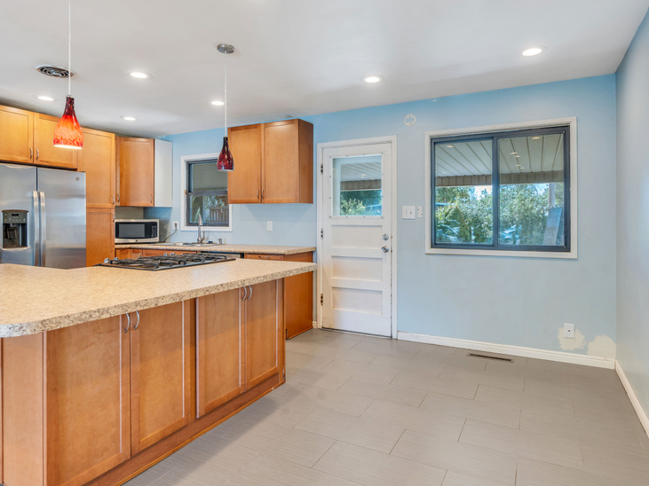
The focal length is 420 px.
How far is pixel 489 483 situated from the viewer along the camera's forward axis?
1.95 m

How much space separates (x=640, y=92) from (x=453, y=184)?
1688 millimetres

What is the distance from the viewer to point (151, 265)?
2646mm

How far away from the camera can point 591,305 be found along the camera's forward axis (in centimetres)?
350

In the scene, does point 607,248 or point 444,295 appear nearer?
point 607,248

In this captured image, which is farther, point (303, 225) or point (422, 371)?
point (303, 225)

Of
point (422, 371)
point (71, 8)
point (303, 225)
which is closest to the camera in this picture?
point (71, 8)

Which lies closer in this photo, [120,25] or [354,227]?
[120,25]

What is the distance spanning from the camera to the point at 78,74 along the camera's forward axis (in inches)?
132

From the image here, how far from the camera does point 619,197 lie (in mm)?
3192

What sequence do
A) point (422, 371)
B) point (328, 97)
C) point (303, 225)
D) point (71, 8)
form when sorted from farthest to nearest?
point (303, 225) → point (328, 97) → point (422, 371) → point (71, 8)

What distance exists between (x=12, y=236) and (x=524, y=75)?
4.84 metres

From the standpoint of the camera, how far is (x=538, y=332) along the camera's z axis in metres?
3.71

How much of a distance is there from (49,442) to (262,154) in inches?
139

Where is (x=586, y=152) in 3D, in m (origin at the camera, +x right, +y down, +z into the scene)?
(2.17, -0.75, 3.46)

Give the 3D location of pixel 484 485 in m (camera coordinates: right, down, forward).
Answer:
(0.73, 1.11, 1.94)

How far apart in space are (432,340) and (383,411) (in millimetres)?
1603

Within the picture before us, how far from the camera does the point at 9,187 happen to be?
3872 millimetres

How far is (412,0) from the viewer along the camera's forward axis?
88.5 inches

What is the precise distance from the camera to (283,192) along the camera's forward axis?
452 centimetres

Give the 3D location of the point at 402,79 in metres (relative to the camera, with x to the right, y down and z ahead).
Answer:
(0.66, -1.38, 3.48)

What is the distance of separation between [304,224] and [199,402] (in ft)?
9.14

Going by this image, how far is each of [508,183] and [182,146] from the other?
13.7ft
